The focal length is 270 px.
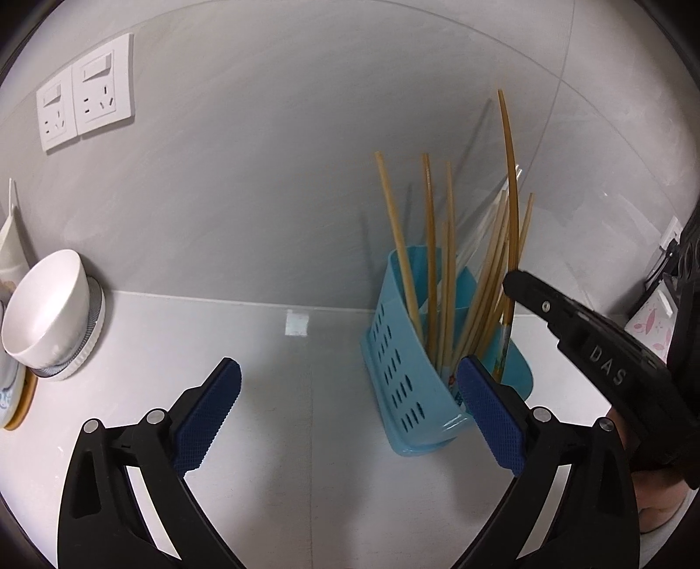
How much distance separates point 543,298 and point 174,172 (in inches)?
12.67

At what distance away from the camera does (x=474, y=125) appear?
0.645 feet

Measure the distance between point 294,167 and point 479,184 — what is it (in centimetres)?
18.4

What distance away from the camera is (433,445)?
22.6 centimetres

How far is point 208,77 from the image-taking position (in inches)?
6.19

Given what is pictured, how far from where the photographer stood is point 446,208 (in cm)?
26.0

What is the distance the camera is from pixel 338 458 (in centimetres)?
21.9

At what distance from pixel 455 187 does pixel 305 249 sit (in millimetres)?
172

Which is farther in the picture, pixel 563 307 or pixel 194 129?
pixel 194 129

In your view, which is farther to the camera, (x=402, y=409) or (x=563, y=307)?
(x=402, y=409)

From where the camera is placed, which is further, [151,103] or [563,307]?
[151,103]

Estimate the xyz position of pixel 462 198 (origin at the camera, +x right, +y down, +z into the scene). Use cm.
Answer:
(11.8, -9.4, 25.2)

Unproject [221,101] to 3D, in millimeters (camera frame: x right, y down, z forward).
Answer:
(-111, -165, 176)

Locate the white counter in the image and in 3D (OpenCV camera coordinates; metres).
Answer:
(306, 437), at (-0.040, 0.143, 0.231)

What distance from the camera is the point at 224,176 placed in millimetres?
228

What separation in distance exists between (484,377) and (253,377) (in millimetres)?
244

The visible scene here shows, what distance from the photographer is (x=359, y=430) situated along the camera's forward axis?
24.3 cm

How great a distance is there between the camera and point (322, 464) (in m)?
0.213
